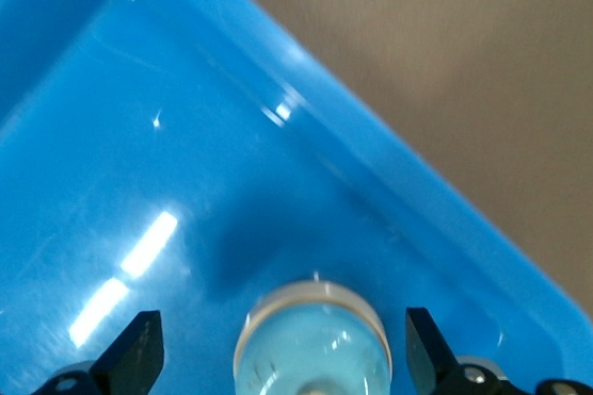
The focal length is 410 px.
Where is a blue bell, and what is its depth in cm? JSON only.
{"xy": [314, 350], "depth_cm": 14.6}
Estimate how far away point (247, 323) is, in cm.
17.0
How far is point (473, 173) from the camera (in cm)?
17.3
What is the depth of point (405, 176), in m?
0.142
